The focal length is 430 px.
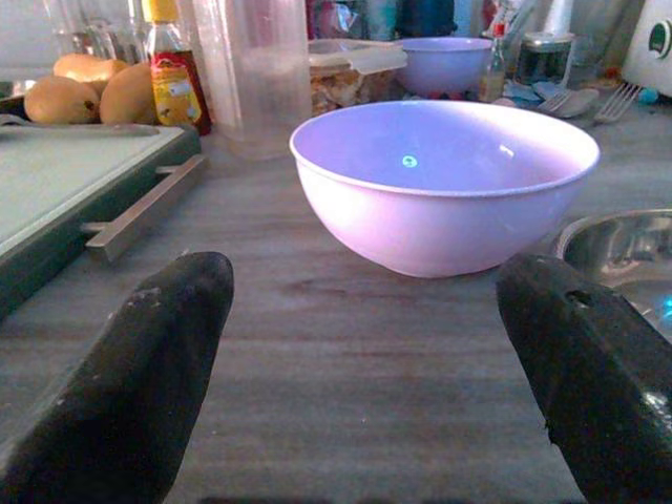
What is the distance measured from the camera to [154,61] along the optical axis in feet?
1.277

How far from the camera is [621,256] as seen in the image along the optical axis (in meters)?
0.195

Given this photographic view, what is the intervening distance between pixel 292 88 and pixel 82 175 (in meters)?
0.172

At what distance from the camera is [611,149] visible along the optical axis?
0.356 metres

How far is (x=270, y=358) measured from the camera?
167 millimetres

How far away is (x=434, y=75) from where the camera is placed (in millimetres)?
484

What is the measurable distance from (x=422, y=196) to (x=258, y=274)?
0.102m

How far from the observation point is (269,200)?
28.8 cm

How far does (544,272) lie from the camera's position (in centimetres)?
8.5

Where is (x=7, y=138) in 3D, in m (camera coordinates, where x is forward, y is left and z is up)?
(0.372, 0.294, 0.100)

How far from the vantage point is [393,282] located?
0.669ft

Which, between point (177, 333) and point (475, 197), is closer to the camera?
point (177, 333)

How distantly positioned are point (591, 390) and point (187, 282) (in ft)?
0.229

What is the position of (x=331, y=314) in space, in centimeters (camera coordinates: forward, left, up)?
(18.7, 0.4, -2.8)

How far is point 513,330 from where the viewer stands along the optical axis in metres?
0.095

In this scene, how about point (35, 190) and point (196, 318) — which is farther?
point (35, 190)

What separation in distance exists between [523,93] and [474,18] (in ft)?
0.568

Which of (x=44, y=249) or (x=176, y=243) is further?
(x=176, y=243)

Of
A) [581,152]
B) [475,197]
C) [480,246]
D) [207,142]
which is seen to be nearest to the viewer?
[475,197]

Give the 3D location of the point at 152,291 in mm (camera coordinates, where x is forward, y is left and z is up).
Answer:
(72, 32, -7)

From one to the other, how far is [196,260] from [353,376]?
0.089 meters

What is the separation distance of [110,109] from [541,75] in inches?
19.66

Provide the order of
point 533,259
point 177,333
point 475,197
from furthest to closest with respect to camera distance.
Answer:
point 475,197 > point 533,259 > point 177,333
